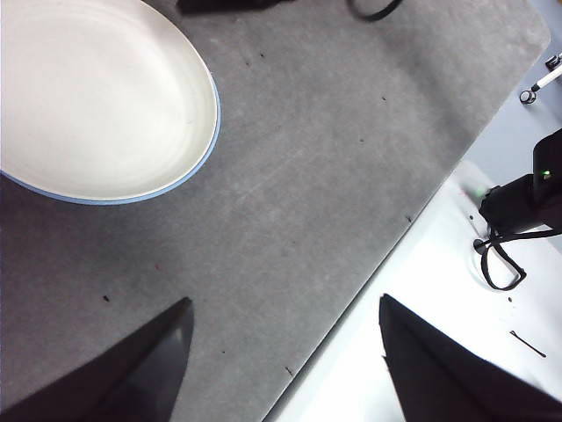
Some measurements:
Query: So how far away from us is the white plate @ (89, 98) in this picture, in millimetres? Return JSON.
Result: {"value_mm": 336}
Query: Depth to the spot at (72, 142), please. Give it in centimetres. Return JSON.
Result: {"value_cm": 31.9}
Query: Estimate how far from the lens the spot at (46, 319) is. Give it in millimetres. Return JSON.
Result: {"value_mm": 280}
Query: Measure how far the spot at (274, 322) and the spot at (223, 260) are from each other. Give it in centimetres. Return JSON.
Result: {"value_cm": 7.0}
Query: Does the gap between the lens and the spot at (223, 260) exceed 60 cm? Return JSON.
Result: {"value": false}
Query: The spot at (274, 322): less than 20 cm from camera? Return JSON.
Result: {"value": false}
